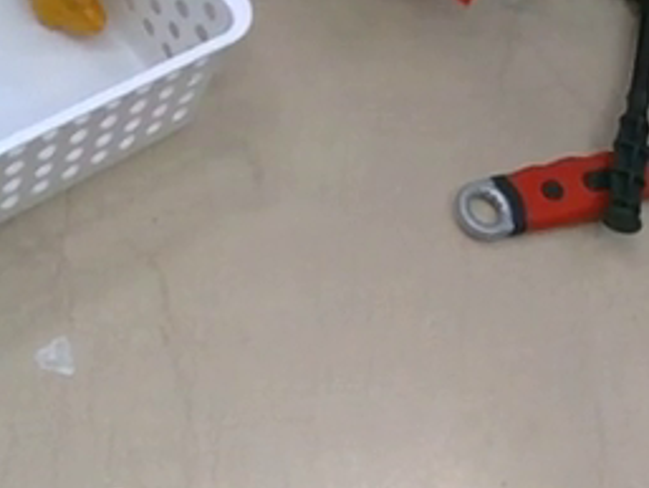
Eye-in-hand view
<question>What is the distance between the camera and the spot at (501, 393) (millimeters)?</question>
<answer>Approx. 532 millimeters.</answer>
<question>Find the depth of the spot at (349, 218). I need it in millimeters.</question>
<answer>Approx. 551 millimeters.</answer>
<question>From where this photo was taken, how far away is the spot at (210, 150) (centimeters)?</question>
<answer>Approx. 54 centimeters.</answer>
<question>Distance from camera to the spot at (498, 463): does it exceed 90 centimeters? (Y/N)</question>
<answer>N.</answer>
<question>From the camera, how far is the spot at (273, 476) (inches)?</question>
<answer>Approx. 19 inches.</answer>
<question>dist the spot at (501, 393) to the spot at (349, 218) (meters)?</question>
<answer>Approx. 0.12 meters.</answer>
